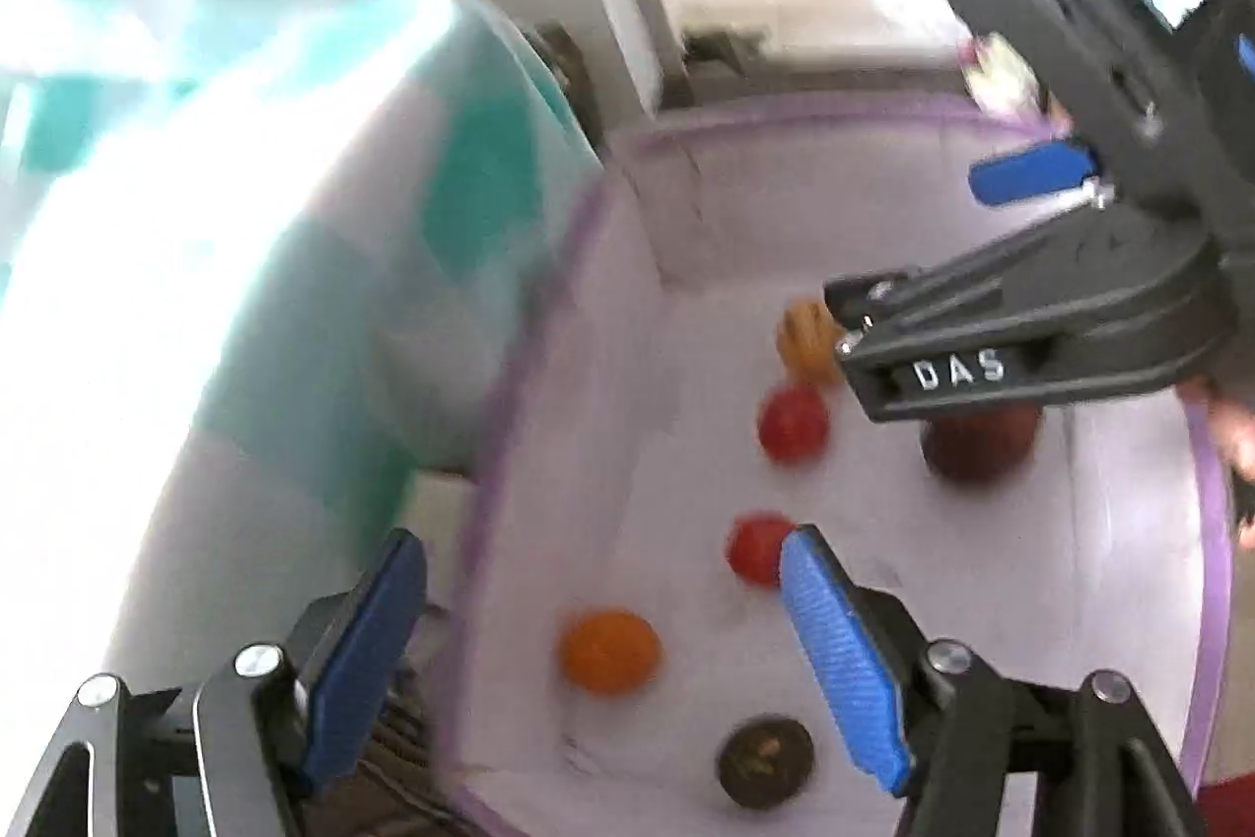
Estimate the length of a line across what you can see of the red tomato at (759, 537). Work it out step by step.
Physical span ≈ 3.2 cm
Edge pixels: (748, 582), (767, 511)
Span in pixels = √((767 − 748)² + (582 − 511)²) = 73 px
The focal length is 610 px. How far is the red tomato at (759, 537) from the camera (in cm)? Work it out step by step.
Depth = focal length × physical span / span in pixels = 610 × 3.2 / 73 = 26.7 cm
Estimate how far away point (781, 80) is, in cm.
119.5
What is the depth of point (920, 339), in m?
0.112
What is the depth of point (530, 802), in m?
0.166
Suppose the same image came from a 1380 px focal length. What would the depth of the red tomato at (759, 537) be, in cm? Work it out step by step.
Depth = focal length × physical span / span in pixels = 1380 × 3.2 / 73 = 60.5 cm
